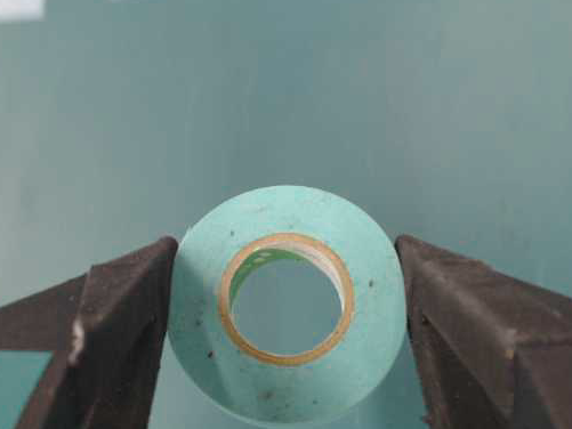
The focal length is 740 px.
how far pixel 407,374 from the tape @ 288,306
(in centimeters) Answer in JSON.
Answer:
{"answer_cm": 4.3}
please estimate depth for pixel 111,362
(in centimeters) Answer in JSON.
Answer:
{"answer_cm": 10.8}
